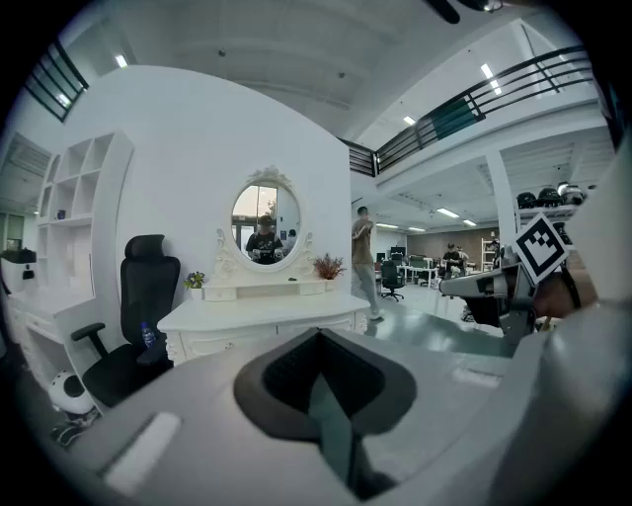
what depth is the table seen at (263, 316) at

About 22.9 inches from the camera.

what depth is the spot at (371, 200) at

About 136.7 inches from the camera.

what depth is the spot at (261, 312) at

About 24.4 inches from the camera.

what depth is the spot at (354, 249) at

About 82.3 inches from the camera.

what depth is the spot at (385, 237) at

About 187.7 inches from the camera.

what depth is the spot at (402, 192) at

About 113.9 inches from the camera.

